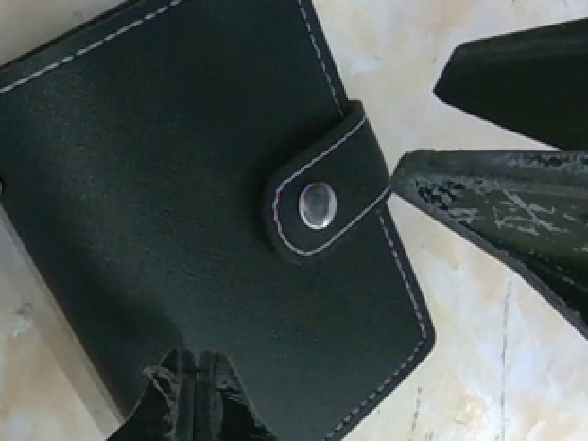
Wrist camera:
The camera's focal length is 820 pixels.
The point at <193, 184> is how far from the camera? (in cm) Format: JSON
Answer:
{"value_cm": 16.3}
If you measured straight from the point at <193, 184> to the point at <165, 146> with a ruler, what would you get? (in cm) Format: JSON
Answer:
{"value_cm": 1.0}
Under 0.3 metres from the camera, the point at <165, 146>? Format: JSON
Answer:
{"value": true}
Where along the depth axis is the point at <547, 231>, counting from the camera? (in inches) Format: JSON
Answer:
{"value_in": 5.5}
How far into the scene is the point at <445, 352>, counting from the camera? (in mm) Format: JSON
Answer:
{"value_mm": 234}
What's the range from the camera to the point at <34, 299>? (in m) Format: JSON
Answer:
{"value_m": 0.159}
